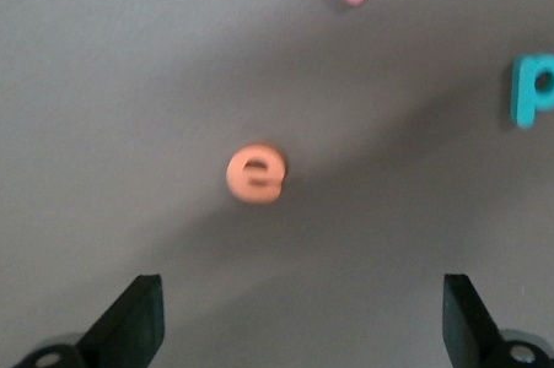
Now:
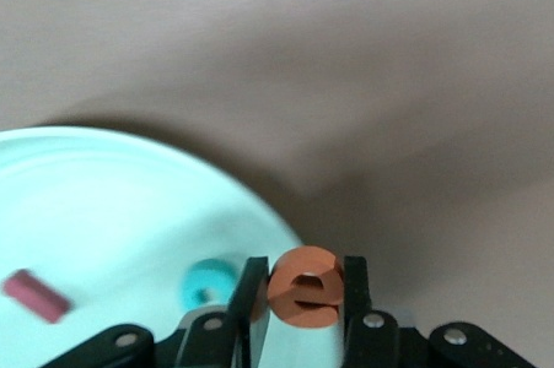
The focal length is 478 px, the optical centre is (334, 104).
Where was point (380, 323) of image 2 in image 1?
on the gripper
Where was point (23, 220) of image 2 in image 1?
out of view
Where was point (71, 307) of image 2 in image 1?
out of view
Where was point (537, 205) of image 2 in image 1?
[76, 178]
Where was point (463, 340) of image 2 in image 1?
on the gripper
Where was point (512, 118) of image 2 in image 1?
[23, 91]
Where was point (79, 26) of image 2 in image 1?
out of view
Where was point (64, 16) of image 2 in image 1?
out of view
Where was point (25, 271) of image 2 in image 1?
out of view
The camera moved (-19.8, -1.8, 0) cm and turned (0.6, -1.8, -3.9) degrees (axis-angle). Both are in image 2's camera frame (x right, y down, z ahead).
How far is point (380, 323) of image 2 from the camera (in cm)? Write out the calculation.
Same point in image 1: it moves with the camera, so can't triangulate
Estimated depth ≈ 11.6 cm
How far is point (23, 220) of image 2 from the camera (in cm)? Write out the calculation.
Same point in image 1: out of view, so can't triangulate
Estimated depth ≈ 19.3 cm
